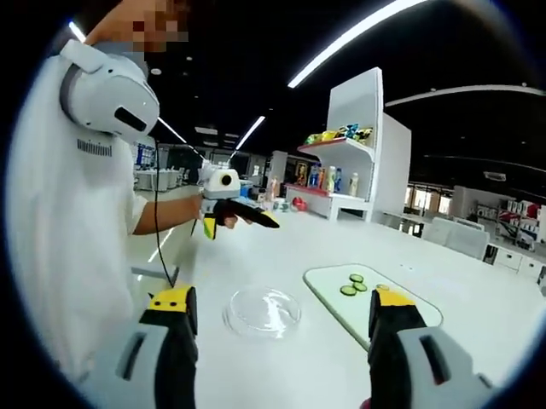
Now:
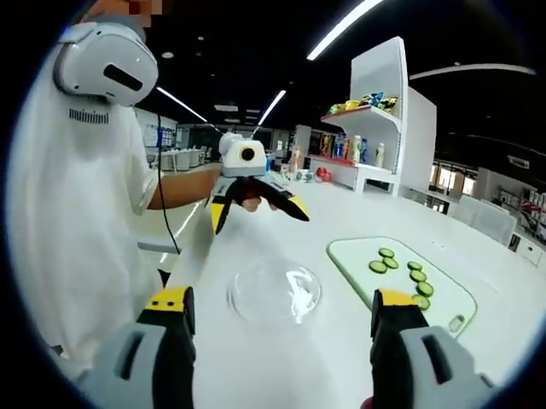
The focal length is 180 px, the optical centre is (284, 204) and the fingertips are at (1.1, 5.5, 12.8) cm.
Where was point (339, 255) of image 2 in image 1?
[314, 281]
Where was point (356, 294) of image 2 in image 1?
[330, 314]
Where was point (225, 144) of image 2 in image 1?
[207, 173]
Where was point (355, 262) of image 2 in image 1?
[328, 287]
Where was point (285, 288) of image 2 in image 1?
[268, 309]
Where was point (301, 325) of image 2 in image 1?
[284, 341]
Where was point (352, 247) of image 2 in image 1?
[326, 274]
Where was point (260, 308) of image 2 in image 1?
[249, 325]
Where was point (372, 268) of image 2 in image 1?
[343, 292]
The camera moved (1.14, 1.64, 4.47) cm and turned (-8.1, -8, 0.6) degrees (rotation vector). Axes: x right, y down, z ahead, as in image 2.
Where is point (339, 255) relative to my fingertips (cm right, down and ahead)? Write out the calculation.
Match in image 1: (314, 281)
Lens distortion: small
Without the rotation = (314, 281) rotated by (8.1, 8, -0.6) degrees = (339, 254)
Shift in y = 254 − 255 = -1 px, too small to triangulate
Depth ≈ 28.8 cm
Right of the camera ≈ 9.5 cm
Down from the camera ≈ 8.6 cm
Offset = (right, down, depth) − fingertips = (9.5, 8.6, 28.8) − (1.1, 5.5, 12.8) = (8.4, 3.1, 16.0) cm
Would the fingertips close on that exact spot? no
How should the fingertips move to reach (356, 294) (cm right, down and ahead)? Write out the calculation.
Match in image 1: (330, 314)
Lens distortion: too large to triangulate
Depth ≈ 20.3 cm
Right of the camera ≈ 9.5 cm
Down from the camera ≈ 11.8 cm
Offset = (right, down, depth) − fingertips = (9.5, 11.8, 20.3) − (1.1, 5.5, 12.8) = (8.4, 6.3, 7.5) cm
Would the fingertips close on that exact spot? no
